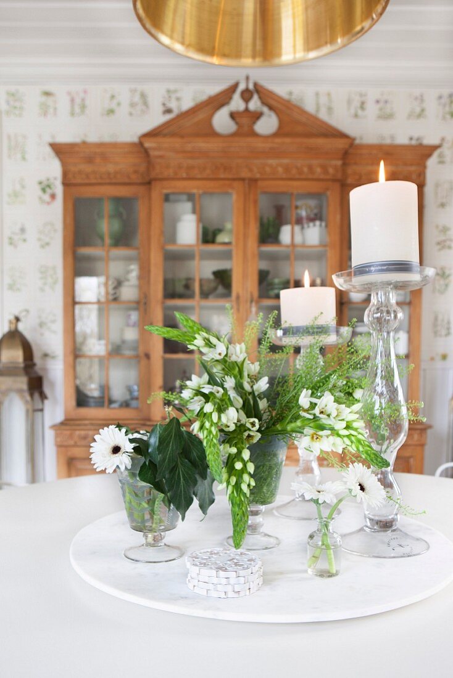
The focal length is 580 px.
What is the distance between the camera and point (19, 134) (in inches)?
125

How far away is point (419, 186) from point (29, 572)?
2.60 meters

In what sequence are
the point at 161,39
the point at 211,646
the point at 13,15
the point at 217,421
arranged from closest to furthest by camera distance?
the point at 211,646
the point at 217,421
the point at 161,39
the point at 13,15

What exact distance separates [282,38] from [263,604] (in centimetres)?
96

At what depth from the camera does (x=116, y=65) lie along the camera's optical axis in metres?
3.14

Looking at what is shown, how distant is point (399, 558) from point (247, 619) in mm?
306

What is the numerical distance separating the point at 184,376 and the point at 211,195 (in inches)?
34.6

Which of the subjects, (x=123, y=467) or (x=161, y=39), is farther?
(x=161, y=39)

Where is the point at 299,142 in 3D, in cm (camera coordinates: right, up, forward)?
(33, 91, 268)

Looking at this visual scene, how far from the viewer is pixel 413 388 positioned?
2.85 meters

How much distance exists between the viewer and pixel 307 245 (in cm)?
281

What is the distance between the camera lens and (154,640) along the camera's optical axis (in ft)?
2.00

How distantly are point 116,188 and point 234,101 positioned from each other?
33.9 inches

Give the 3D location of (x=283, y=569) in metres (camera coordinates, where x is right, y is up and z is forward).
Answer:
(0.08, -0.32, 0.80)

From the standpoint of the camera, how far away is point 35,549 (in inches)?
36.1

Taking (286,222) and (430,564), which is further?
(286,222)

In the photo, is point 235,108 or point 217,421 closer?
point 217,421

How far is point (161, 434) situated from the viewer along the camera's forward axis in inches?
31.8

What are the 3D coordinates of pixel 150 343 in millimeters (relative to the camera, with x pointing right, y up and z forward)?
(-368, -22, 2809)

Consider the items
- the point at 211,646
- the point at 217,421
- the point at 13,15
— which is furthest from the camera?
the point at 13,15

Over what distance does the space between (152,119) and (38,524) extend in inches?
103

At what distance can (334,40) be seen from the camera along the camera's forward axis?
1.05 meters

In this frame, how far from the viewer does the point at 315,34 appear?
105 cm
